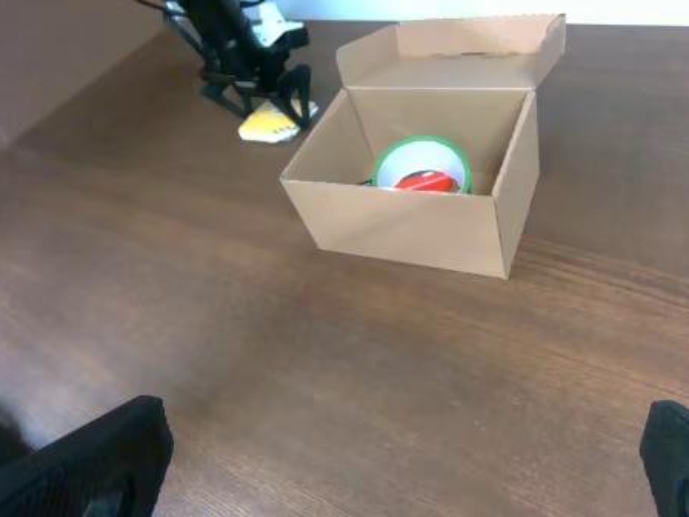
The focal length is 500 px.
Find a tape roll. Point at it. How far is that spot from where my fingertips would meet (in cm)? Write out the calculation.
Where the fingertips would meet: pixel (406, 421), depth ≈ 9.5 cm
Tape roll: pixel (420, 154), depth ≈ 46.8 cm
Forward = object depth - fingertip depth = 46.8 - 9.5 = 37.3 cm
Right of the fingertips ≈ 1.2 cm
Down from the fingertips ≈ -11.3 cm
Total distance = √(forward² + right² + down²) = √(37.3² + 1.2² + (-11.3)²) = 39.0 cm
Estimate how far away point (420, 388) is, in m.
0.382
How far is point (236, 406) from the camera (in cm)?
40.9
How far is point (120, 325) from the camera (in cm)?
50.0
